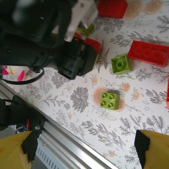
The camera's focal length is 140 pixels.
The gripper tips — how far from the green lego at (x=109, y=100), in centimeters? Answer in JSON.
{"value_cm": 18.3}
